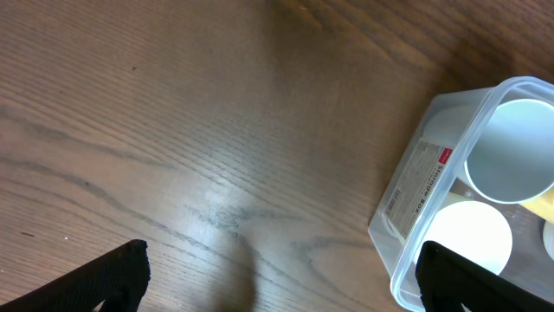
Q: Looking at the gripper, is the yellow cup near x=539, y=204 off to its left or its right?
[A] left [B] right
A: B
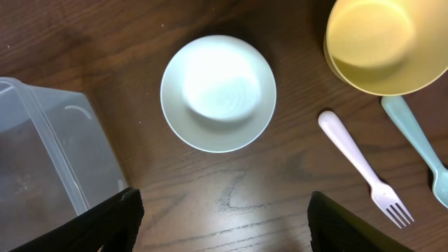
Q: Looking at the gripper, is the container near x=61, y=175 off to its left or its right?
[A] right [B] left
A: B
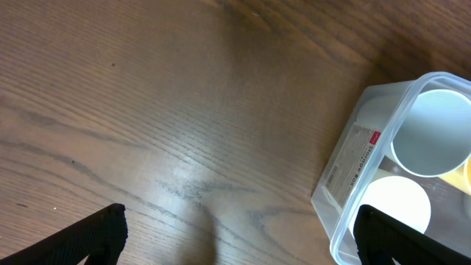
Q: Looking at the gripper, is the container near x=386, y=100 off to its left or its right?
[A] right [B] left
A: A
